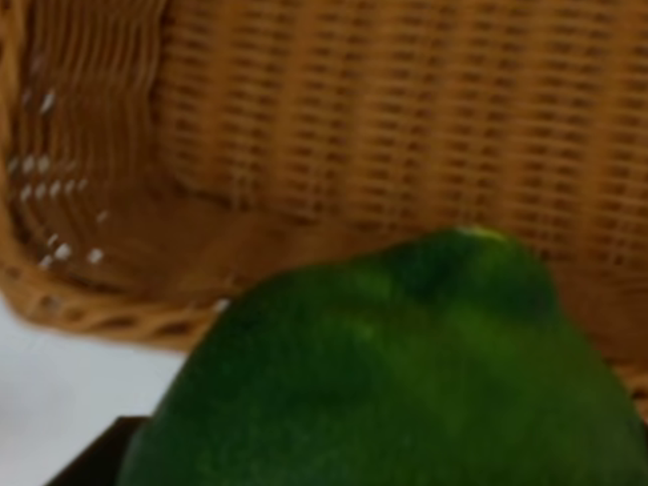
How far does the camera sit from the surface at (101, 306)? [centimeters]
20.1 centimeters
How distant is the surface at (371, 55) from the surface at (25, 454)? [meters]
0.181 meters
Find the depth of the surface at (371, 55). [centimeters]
25.4 centimeters
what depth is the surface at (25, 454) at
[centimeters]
10.4 centimeters
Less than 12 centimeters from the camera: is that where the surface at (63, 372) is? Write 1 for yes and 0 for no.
0
